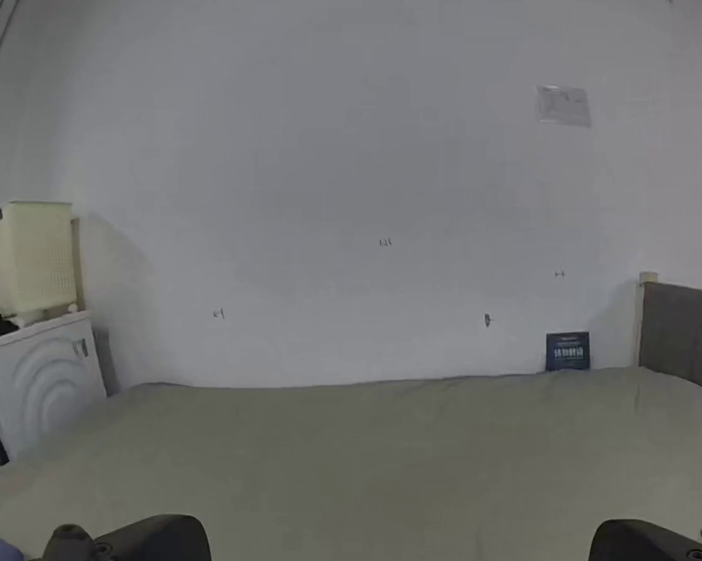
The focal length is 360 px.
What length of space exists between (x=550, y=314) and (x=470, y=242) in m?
0.39

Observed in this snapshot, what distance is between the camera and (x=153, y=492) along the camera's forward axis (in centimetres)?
56.2

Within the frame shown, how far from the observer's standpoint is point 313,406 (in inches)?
39.03

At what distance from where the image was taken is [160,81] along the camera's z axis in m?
1.31

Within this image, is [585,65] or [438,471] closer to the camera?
[438,471]

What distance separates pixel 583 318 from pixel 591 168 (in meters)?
0.56

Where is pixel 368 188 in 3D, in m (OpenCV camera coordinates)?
(0.052, -0.314, 1.212)

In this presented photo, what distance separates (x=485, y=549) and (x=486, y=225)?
100.6 centimetres

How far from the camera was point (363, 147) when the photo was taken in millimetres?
1207

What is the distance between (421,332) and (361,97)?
0.86 metres

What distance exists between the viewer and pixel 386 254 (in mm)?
1213

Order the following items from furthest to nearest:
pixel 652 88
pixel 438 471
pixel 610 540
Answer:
pixel 652 88
pixel 438 471
pixel 610 540

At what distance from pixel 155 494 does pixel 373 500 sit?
431 mm

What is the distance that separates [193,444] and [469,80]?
55.83 inches

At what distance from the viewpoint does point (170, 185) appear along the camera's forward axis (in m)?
1.32

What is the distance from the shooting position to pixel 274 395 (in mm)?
1122

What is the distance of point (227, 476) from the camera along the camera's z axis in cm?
62.8

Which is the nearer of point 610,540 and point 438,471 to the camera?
point 610,540

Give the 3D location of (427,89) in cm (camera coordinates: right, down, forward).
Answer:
(24.2, -69.0, 116.6)

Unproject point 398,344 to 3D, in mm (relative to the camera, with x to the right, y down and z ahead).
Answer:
(163, 219, 1218)

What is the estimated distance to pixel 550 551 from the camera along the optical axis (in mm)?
334

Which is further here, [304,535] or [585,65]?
[585,65]

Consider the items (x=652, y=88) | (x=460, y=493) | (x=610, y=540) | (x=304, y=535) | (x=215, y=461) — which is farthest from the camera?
(x=652, y=88)
